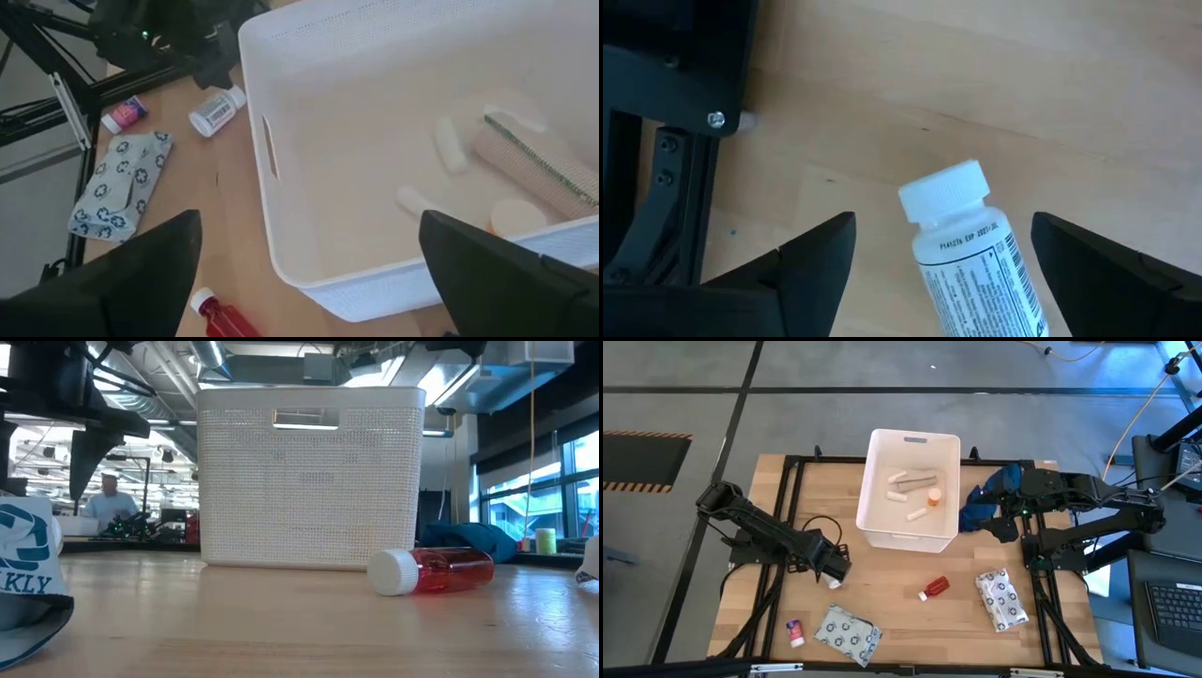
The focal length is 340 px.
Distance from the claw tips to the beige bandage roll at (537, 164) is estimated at 390 mm.
